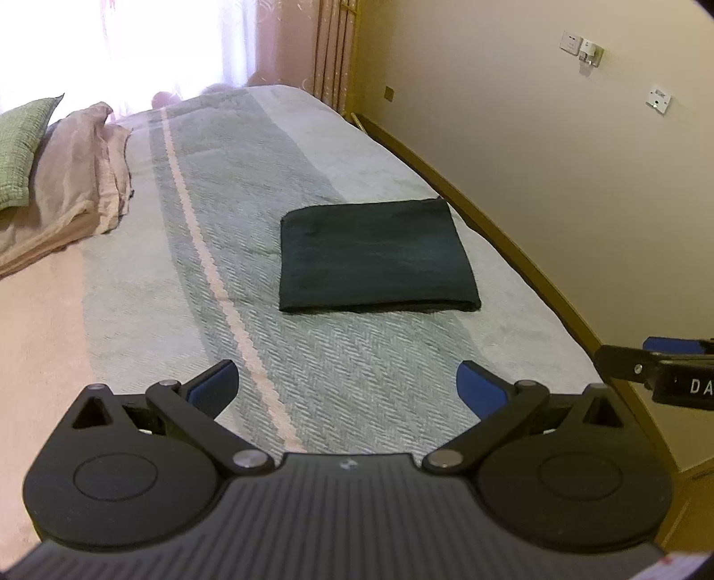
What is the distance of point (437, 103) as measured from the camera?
158.2 centimetres

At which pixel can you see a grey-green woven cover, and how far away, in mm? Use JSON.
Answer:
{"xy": [312, 379], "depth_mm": 467}

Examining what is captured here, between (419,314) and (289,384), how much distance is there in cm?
23.8

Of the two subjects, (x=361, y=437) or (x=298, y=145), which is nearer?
(x=361, y=437)

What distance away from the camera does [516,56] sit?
1.07m

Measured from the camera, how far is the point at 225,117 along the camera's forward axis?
869 mm

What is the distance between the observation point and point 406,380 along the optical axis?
47.8 cm

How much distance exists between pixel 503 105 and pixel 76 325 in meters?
1.74

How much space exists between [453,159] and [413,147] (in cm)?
33.1

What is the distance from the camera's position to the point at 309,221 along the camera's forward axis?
605 millimetres

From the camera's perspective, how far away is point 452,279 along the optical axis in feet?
1.87

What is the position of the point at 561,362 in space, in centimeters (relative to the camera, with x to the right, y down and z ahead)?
(36.3, 11.3, 51.1)

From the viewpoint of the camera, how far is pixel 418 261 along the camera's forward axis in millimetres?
585

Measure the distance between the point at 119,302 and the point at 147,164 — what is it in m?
0.48

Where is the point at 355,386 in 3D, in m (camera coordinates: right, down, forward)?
(-0.004, 0.125, 0.466)

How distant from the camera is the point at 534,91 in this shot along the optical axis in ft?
3.62

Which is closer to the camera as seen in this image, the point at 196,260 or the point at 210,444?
the point at 210,444

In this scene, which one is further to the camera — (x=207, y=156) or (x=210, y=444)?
(x=207, y=156)
